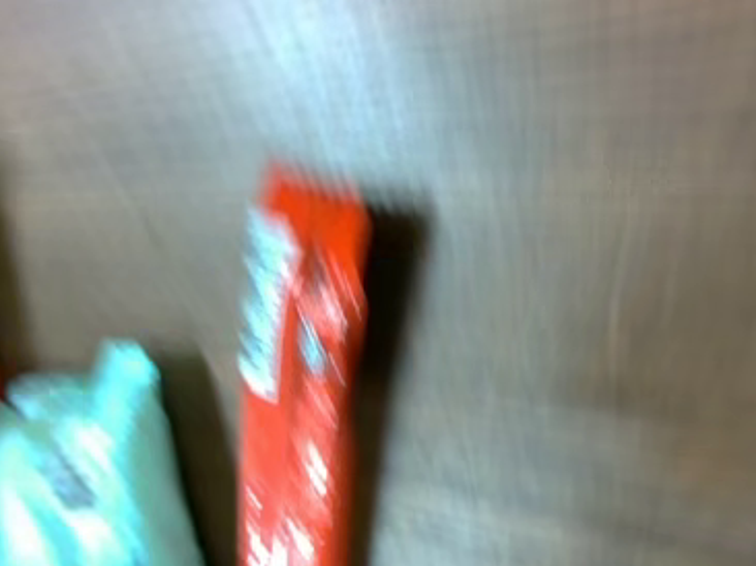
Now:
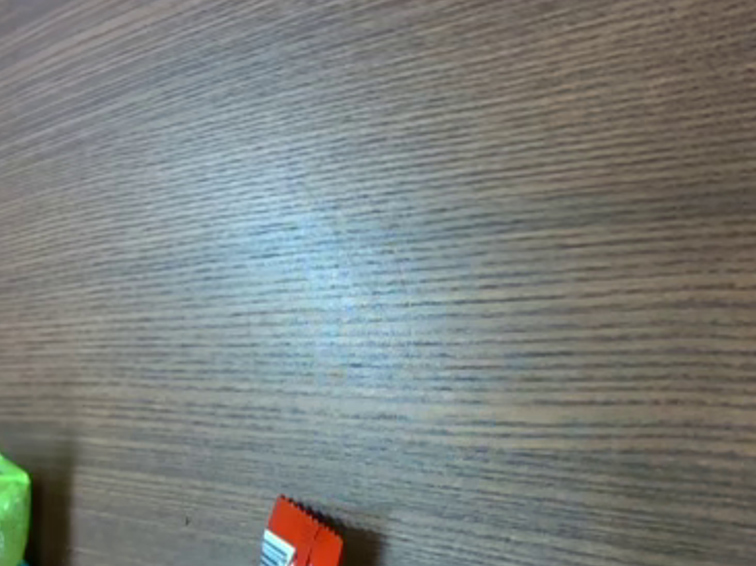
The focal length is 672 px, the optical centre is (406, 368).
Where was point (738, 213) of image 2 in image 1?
out of view
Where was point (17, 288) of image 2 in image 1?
out of view
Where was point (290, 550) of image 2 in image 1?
[291, 247]
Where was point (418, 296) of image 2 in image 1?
out of view
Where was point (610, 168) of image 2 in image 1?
out of view
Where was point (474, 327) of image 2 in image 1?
out of view
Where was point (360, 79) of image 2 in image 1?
out of view
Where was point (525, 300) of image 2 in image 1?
out of view
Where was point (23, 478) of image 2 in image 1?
out of view
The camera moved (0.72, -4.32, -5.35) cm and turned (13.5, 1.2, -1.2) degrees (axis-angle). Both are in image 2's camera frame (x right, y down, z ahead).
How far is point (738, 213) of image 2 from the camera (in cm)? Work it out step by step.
In image 1: out of view, so can't triangulate
Depth by eye ≈ 13.5 cm
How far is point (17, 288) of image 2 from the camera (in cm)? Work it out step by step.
In image 1: out of view, so can't triangulate
Depth by eye ≈ 26.0 cm
